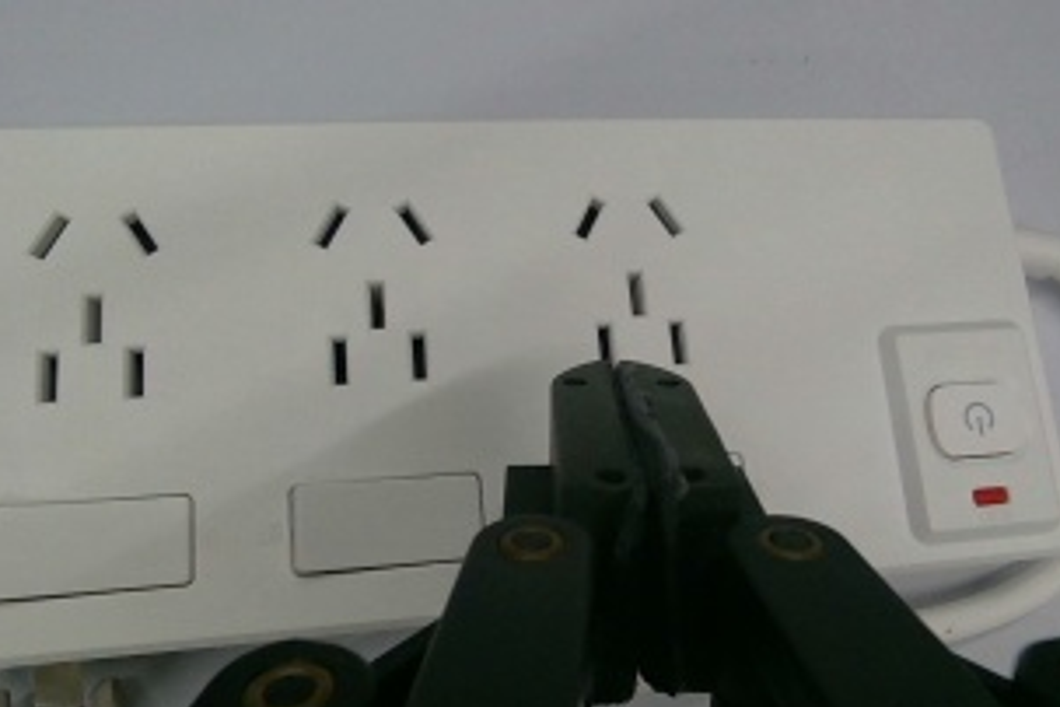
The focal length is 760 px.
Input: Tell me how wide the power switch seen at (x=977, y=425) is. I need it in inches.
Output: 0.5 inches.
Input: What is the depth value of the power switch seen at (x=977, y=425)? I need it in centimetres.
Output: 12.9 centimetres.
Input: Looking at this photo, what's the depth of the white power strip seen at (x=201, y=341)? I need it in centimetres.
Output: 11.9 centimetres.
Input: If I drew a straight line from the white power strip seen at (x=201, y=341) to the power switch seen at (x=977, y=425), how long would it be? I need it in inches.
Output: 5.1 inches.
